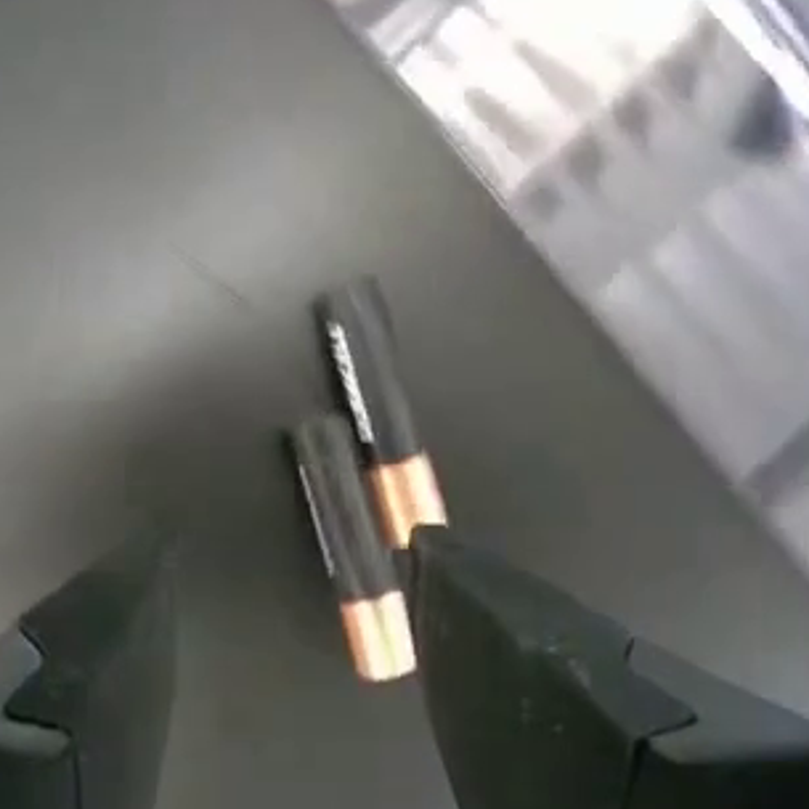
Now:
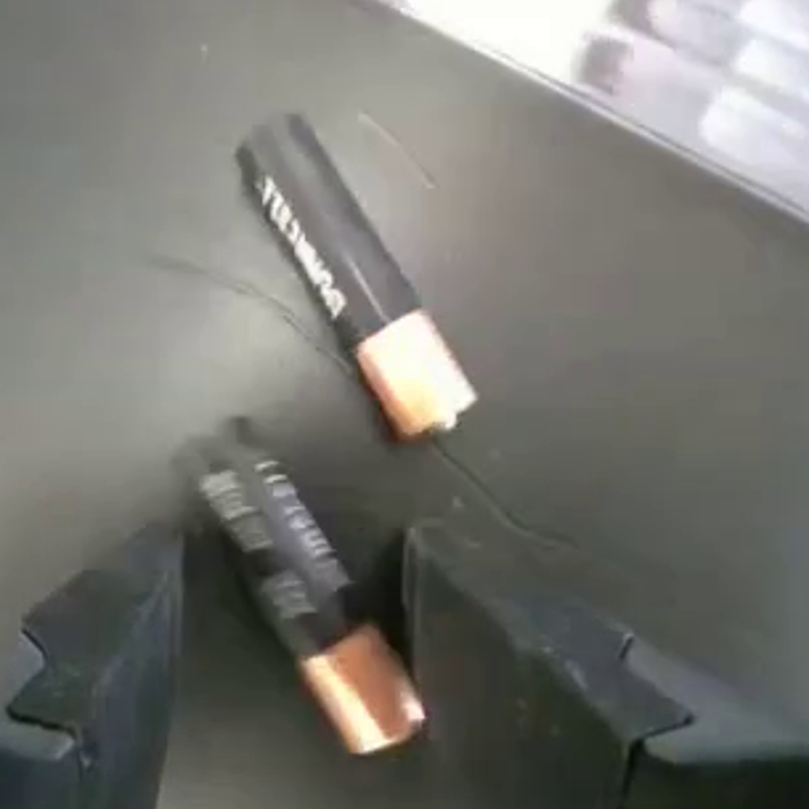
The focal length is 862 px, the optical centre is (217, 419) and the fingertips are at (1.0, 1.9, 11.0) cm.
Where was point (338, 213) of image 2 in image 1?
[393, 375]
